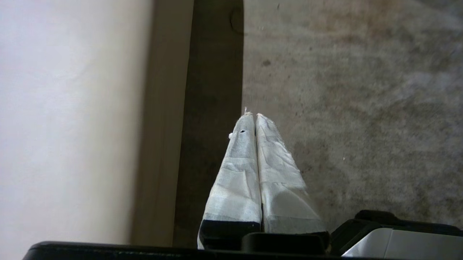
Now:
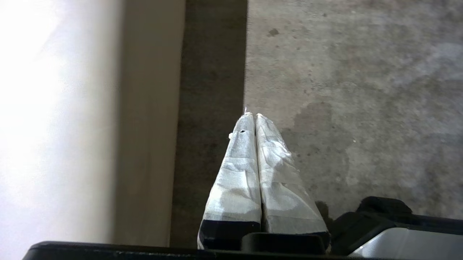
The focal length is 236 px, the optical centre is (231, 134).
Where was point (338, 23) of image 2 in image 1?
[322, 55]
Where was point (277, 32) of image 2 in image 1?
[269, 63]
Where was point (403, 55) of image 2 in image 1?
[381, 82]
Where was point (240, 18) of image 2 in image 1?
[236, 51]
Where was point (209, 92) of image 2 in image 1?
[210, 115]
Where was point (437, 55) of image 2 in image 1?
[410, 82]
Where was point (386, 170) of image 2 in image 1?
[376, 186]
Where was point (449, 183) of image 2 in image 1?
[435, 198]
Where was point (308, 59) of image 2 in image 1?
[298, 85]
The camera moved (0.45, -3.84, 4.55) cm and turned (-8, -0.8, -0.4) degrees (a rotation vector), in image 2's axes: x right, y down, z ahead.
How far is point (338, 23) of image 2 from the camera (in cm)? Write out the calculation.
In image 1: (322, 55)
Lens distortion: small
Corrected for the turn = (322, 55) rotated by (8, 0.8, 0.4) degrees = (332, 16)
Disparity in y = 16 − 23 = -7 px, too small to triangulate
Depth by eye ≈ 60.4 cm
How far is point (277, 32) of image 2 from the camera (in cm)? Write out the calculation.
In image 1: (269, 63)
Lens distortion: small
Corrected for the turn = (269, 63) rotated by (8, 0.8, 0.4) degrees = (275, 25)
Disparity in y = 25 − 32 = -7 px, too small to triangulate
Depth by eye ≈ 60.6 cm
